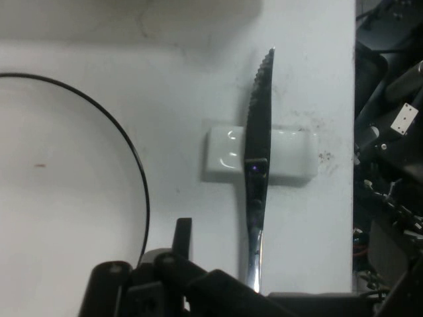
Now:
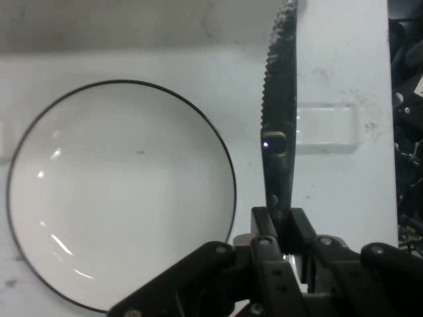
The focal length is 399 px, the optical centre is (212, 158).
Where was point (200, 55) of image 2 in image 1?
[132, 56]
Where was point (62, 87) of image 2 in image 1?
out of view
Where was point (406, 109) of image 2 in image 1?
[383, 145]
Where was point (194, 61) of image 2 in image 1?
[124, 62]
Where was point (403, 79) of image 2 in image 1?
[381, 112]
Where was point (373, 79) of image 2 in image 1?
[332, 102]
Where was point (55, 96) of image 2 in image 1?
out of view
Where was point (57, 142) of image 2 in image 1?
out of view
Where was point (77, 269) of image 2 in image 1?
out of view
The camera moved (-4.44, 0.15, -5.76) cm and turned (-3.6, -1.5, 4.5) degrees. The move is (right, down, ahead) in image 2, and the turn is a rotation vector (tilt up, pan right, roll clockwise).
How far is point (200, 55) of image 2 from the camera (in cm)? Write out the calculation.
Same point in image 1: (132, 56)
Lens distortion: small
Corrected for the turn = (132, 56) rotated by (3.6, 1.5, -4.5) degrees = (133, 36)
Shift in x = 133 - 200 = -67 px
Pixels from centre = 133 - 212 = -79 px
Depth = (focal length * move right - pixels from centre * move ahead) / shift = (399 * (-4.44) - (-79) * (-5.76)) / (-67) = (-1771.56 - 455.04) / (-67) = -2226.6 / (-67) = 33.2 cm
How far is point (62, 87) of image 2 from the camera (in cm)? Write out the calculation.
Same point in image 1: out of view, so can't triangulate
Depth by eye ~ 33.6 cm
